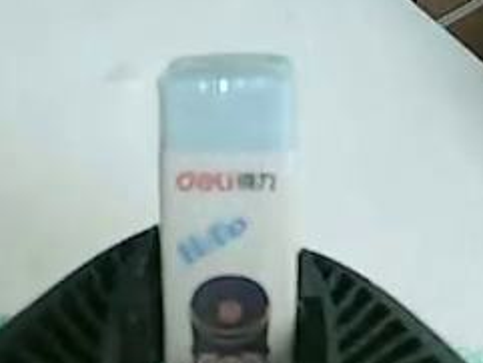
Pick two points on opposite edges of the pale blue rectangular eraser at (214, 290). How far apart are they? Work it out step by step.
Actual span ≈ 1.7 cm
Edge pixels: (161, 290), (293, 290)
Span in the image = 293 - 161 = 132 px
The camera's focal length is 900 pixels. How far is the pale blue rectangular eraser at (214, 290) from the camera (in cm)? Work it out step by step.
Distance = focal length × actual span / span in the image = 900 × 1.7 / 132 = 11.6 cm
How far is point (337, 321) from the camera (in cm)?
11.3
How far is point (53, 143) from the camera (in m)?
0.410
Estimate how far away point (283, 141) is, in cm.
11.0
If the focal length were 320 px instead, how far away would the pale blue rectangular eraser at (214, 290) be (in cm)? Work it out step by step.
Distance = focal length × actual span / span in the image = 320 × 1.7 / 132 = 4.1 cm
